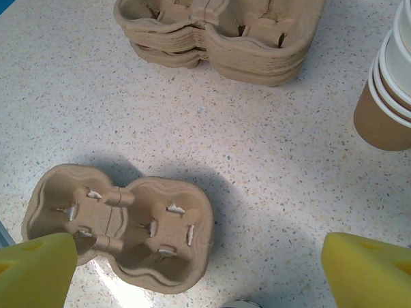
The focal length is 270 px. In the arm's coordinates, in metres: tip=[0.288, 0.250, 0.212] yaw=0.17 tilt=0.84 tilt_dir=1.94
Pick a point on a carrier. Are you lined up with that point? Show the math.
Carrier: at (121, 222)
Going straight down, the gripper lands at: (238, 247)
Error right in the image ≈ -0.113 m
Error up in the image ≈ 0.025 m
Image right, in the arm's axes = (cos(yaw), sin(yaw)) = (cos(0.17), sin(0.17)) = (0.986, 0.169)
Image up, in the arm's axes = (-sin(yaw), cos(yaw)) = (-0.169, 0.986)
Move = error right * image right + error up * image up = -0.113 * (0.986, 0.169) + 0.025 * (-0.169, 0.986) = (-0.116, 0.006) m
Goal = tip + move = (0.288, 0.250) + (-0.116, 0.006) = (0.172, 0.256) m
Distance to move = sqrt((-0.116)^2 + 0.006^2) = 0.116 m
Lined up (within 0.02 m)? 0.116 >= 0.02, so no
